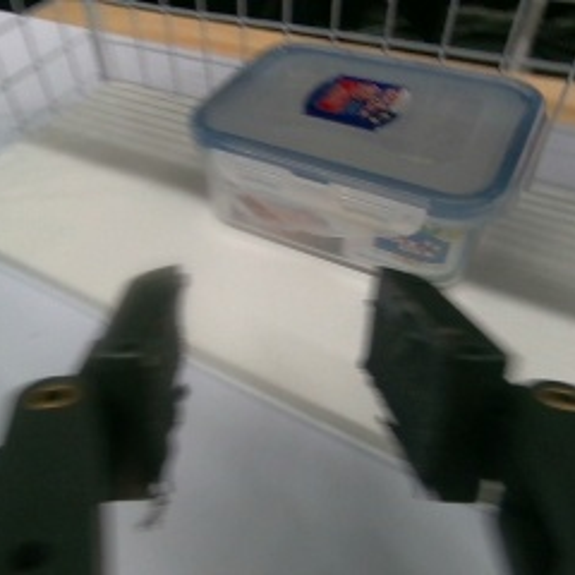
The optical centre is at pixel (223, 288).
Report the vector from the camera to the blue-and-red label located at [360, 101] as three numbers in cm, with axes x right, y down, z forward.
(5.4, -7.4, 20.5)
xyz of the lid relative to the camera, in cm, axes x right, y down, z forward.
(7.3, -5.9, 19.1)
